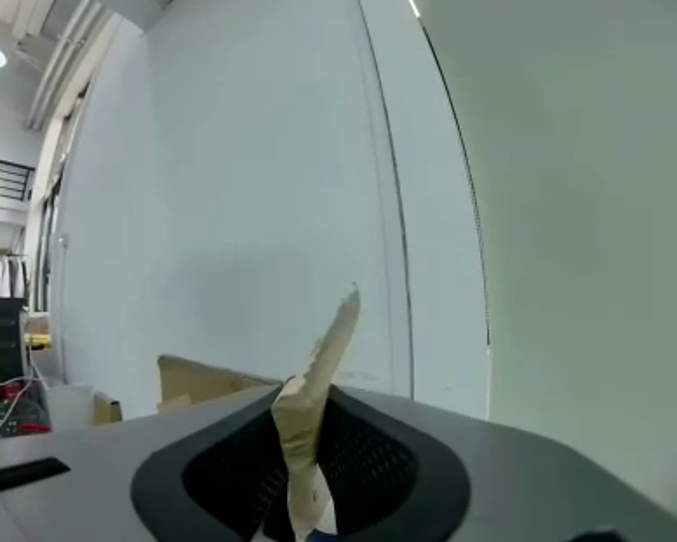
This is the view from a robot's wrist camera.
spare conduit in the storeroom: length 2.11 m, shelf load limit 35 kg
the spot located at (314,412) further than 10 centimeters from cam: No.
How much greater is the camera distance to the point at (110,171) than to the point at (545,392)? The point at (110,171) sits 48.5 centimeters further back.
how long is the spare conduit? 2.11 m
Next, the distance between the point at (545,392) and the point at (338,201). Roughly 42.0 centimeters in a straight line.
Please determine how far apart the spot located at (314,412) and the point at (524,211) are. approx 40.6 centimeters
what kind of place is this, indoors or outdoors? indoors, a high-ceilinged room
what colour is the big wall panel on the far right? It's a pale green.
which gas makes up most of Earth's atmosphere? nitrogen
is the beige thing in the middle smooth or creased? creased
